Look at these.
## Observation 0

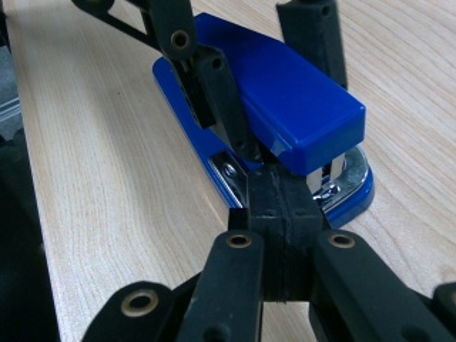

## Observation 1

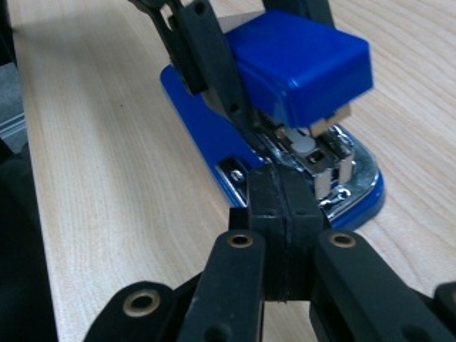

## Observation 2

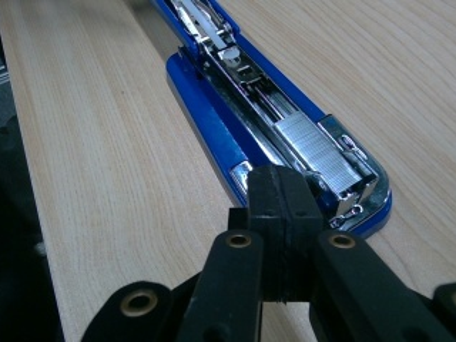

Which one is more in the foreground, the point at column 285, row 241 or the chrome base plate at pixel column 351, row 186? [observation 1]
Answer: Looks like the point at column 285, row 241.
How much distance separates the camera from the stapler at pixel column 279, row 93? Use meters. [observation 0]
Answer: The stapler at pixel column 279, row 93 sits about 0.083 metres away.
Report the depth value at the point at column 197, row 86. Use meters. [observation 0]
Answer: It's about 0.090 metres away.
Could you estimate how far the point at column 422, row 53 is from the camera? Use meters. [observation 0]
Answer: It's about 0.160 metres away.
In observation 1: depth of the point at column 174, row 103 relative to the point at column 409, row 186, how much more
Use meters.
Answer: The point at column 174, row 103 is farther by 0.044 metres.
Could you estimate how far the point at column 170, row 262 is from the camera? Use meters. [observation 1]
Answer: I'd say 0.127 metres.
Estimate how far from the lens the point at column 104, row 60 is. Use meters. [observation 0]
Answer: Looks like 0.207 metres.
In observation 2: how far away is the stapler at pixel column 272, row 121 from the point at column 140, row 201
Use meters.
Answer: Close to 0.071 metres.
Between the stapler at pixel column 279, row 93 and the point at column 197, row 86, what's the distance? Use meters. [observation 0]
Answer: Close to 0.024 metres.
